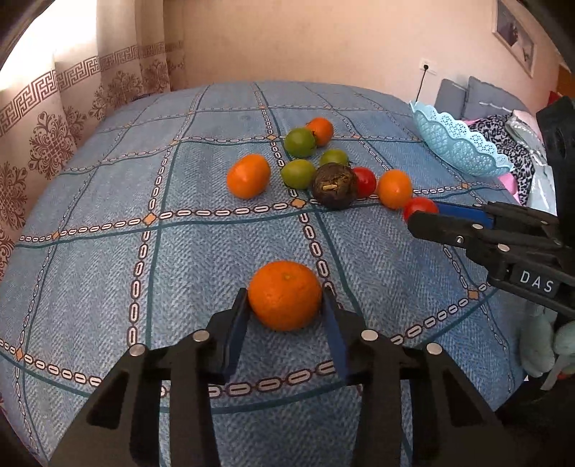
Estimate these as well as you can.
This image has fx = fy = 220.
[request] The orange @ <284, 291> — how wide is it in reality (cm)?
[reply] My estimate is 3.8 cm.
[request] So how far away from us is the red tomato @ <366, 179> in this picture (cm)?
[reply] Its depth is about 18.6 cm.
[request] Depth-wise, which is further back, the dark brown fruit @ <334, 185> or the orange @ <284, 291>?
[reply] The dark brown fruit is more distant.
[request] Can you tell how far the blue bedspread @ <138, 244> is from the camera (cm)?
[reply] Looks like 14.3 cm.
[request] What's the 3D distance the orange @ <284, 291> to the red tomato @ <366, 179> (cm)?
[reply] Estimated: 13.6 cm.
